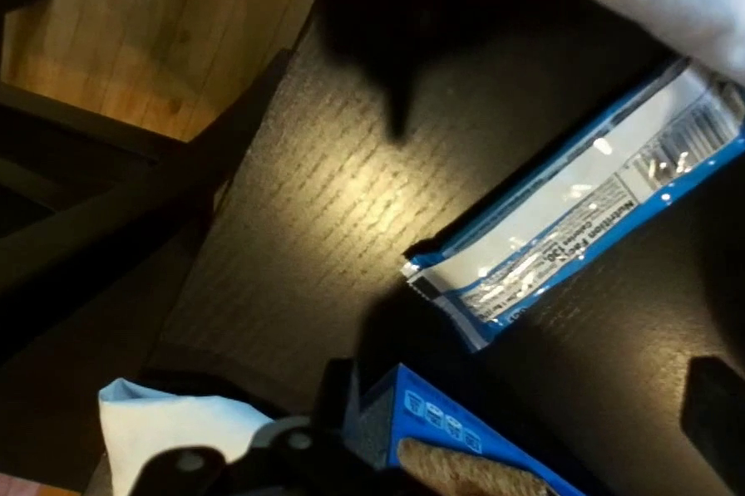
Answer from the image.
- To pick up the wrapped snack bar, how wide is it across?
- 1.7 inches
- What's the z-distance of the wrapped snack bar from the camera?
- 9.2 inches
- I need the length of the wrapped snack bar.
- 5.4 inches
